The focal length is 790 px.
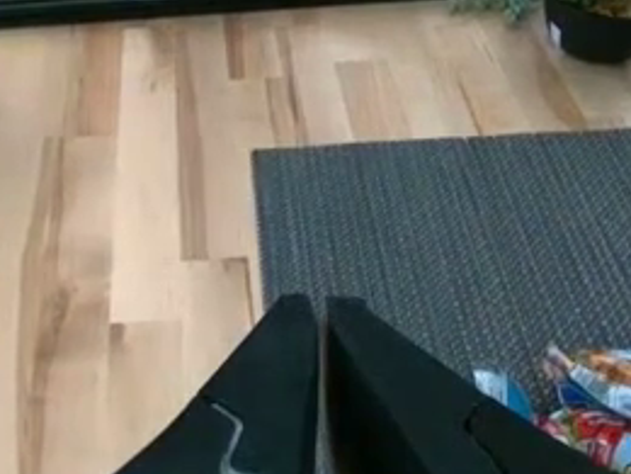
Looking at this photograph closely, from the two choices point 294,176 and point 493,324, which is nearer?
point 493,324

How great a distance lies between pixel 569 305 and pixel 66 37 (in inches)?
17.89

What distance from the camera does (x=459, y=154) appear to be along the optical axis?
579mm

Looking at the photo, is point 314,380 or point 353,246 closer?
point 314,380

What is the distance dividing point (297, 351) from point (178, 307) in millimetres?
404

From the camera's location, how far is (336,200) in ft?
1.79

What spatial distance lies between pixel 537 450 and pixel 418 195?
0.49 metres

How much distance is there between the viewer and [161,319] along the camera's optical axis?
0.47 metres

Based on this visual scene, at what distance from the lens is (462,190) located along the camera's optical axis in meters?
0.56

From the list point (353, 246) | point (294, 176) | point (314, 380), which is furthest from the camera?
point (294, 176)

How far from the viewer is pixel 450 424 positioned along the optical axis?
71 millimetres

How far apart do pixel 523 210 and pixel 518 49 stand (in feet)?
0.60

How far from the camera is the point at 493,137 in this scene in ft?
1.94

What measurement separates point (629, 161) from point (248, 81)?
0.29 meters

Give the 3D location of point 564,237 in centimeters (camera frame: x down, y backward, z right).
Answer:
(-0.1, -53.1, 16.1)

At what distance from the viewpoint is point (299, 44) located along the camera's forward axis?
0.66 meters

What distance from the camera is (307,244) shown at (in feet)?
1.70

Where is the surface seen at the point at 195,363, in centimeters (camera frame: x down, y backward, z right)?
(7.3, -45.6, -7.0)

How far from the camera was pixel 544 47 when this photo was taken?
0.67 metres

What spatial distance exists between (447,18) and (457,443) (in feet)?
2.18

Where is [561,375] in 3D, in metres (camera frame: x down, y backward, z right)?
(0.073, -0.437, 0.130)

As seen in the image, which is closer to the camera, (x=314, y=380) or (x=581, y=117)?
(x=314, y=380)

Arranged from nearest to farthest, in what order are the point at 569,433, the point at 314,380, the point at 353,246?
the point at 314,380, the point at 569,433, the point at 353,246
